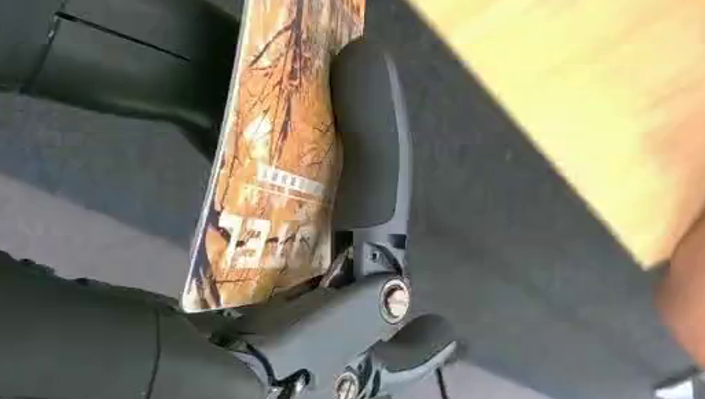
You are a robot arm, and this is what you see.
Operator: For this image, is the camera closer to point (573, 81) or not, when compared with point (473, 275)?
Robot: Yes
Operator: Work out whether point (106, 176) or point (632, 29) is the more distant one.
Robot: Point (106, 176)
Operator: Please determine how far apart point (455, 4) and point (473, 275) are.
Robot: About 78 inches
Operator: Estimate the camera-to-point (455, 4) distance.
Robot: About 12 inches
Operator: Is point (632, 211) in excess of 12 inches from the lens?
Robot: Yes
